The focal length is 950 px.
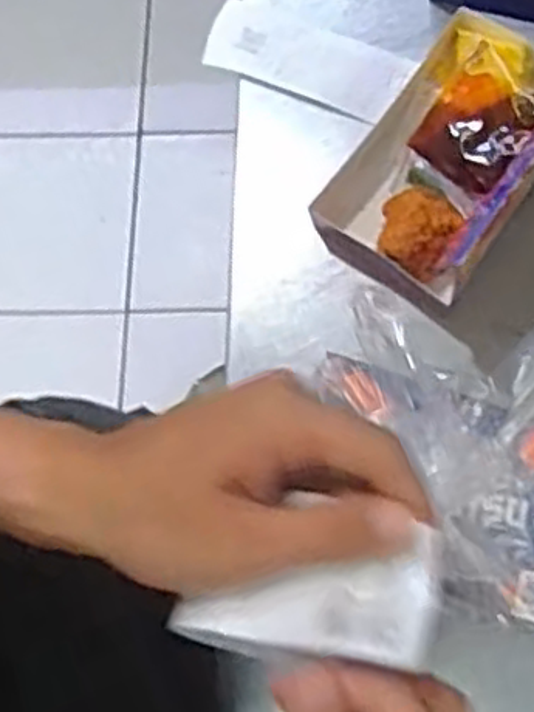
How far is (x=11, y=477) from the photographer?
1.306ft

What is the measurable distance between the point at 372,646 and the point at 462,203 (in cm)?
30.9

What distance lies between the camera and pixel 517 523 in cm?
56.0

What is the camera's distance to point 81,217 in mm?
1646

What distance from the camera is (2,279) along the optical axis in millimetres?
1657

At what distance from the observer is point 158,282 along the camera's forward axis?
5.341 feet

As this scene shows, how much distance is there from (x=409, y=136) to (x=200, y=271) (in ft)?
3.39

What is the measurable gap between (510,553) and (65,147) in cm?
126.8

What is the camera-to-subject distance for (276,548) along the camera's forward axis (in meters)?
0.38

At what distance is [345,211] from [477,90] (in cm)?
12.6

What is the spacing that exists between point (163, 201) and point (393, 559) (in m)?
1.31

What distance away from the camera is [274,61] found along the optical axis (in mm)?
690

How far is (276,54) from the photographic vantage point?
688 mm

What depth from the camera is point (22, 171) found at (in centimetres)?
165.0

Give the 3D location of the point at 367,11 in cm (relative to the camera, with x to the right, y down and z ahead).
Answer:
(7.4, -25.9, 68.3)

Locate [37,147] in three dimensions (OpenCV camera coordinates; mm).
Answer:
(-390, -359, 1639)

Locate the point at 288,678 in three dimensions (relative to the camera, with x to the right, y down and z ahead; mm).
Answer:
(10, 118, 388)
